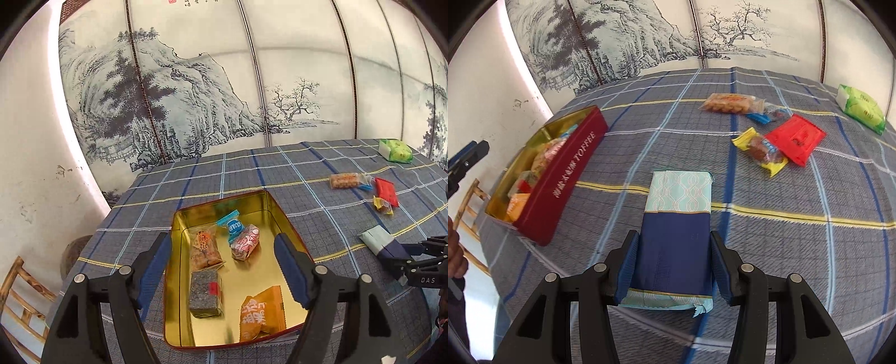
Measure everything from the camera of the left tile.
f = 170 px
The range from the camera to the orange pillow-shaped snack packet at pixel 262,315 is 13.8 cm.
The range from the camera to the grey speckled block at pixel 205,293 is 18.2 cm.
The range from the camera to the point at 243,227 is 27.9 cm.
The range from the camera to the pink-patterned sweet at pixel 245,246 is 23.2 cm.
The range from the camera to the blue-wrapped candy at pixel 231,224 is 28.3 cm.
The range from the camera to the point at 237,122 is 71.3 cm.
